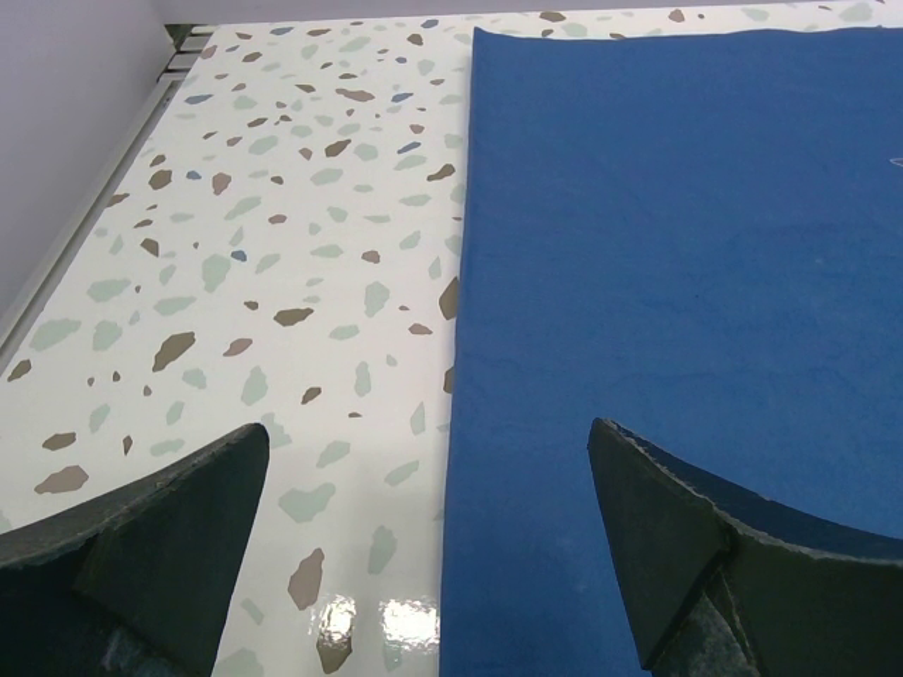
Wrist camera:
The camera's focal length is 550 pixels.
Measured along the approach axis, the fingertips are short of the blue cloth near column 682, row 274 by 11.9 cm.
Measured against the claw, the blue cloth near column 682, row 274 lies right.
